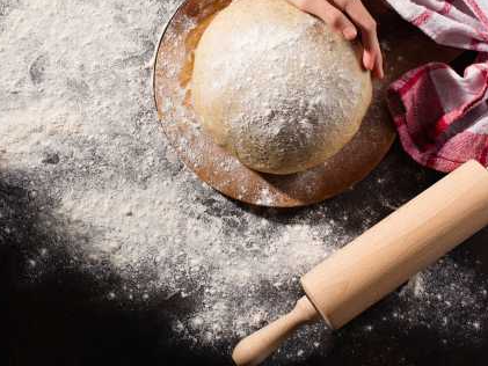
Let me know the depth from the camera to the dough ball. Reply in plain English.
Maybe 72.7 cm.
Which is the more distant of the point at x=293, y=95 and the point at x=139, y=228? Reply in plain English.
The point at x=139, y=228, by depth.
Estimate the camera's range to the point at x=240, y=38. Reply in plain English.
73.9 cm or so.
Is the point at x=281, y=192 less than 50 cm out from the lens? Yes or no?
No
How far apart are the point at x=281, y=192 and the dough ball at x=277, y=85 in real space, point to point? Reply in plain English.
Somewhere around 13.6 cm.
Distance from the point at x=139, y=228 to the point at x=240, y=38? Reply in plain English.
Somewhere around 25.4 cm.
